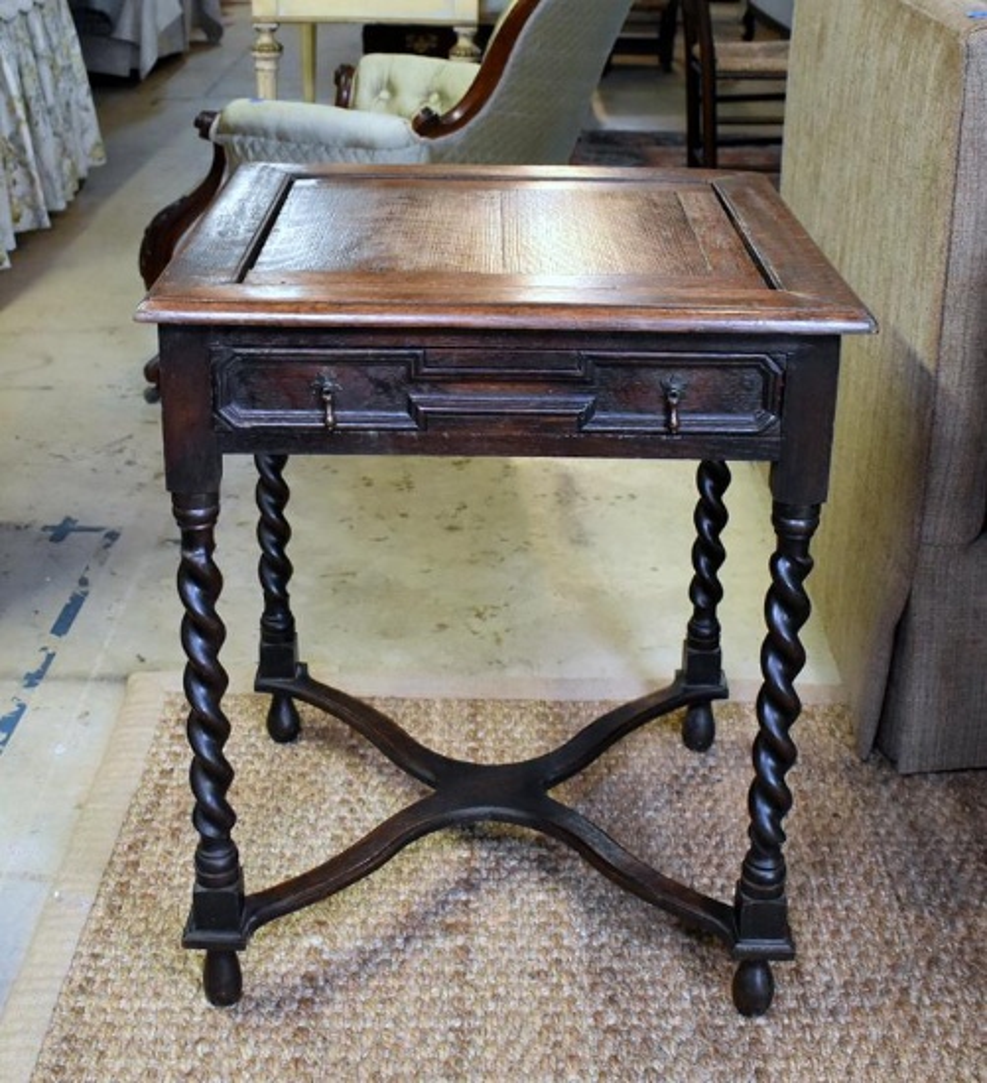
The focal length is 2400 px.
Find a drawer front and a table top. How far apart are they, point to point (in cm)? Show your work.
Drawer front: at (497, 392), depth ≈ 228.0 cm
Table top: at (505, 253), depth ≈ 240.6 cm
Offset across the image ≈ 14.8 cm
Depth offset = 240.6 - 228.0 = 12.6 cm
Total distance = √(offset across the image² + depth offset²) = √(14.8² + 12.6²) = 19.4 cm
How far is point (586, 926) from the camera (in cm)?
265.8
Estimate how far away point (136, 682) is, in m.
3.113
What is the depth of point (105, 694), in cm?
312.8
